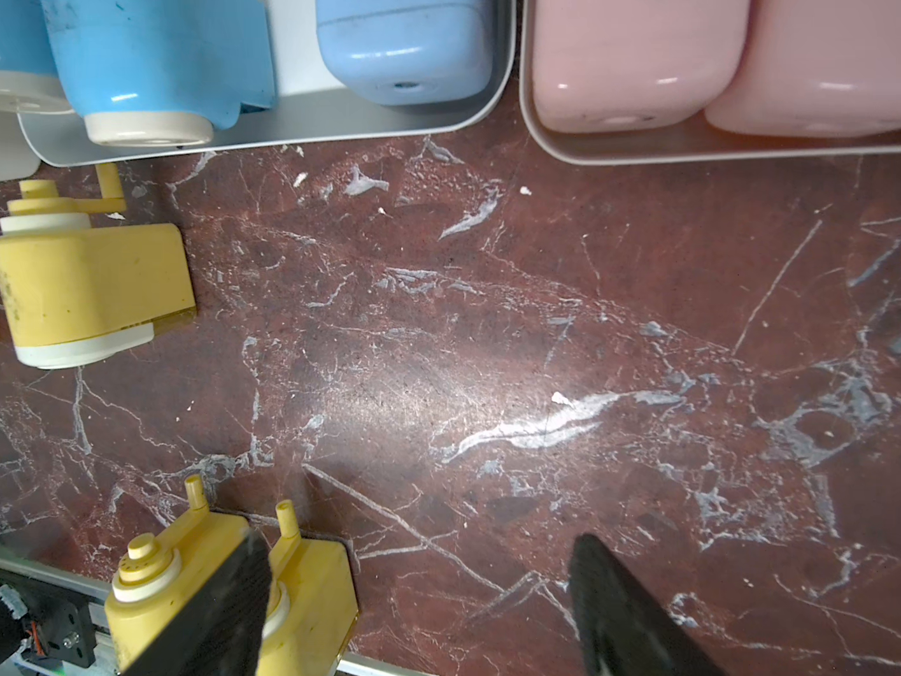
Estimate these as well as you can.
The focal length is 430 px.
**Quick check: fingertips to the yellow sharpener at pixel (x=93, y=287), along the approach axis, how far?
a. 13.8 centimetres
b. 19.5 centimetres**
a. 13.8 centimetres

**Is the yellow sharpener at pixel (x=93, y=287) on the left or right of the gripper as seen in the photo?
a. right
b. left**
b. left

